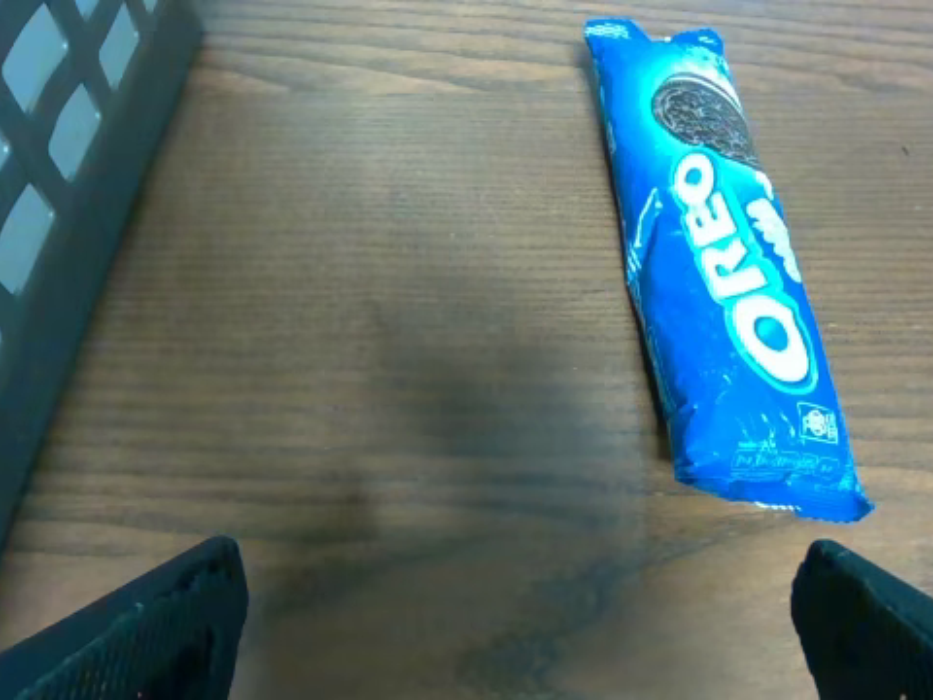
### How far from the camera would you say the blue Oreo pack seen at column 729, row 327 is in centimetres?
18.3 centimeters

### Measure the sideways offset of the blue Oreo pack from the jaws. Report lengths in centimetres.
right 6.3 centimeters

